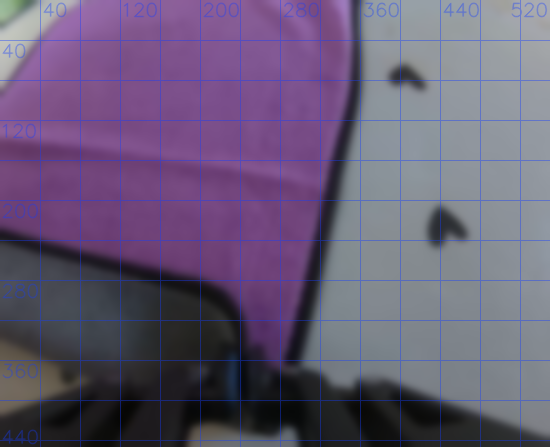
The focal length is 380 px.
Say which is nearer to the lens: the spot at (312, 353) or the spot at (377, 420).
Closer: the spot at (377, 420)

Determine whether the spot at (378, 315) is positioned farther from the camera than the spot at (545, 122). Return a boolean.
False

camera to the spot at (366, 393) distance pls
8.2 centimetres, roughly.

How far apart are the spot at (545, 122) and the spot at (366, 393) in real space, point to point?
I get 26.9 centimetres.

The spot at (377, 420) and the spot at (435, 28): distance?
Best guess: 31.0 centimetres.

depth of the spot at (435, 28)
Around 27.1 centimetres.

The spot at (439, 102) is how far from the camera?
The depth is 23.5 centimetres.

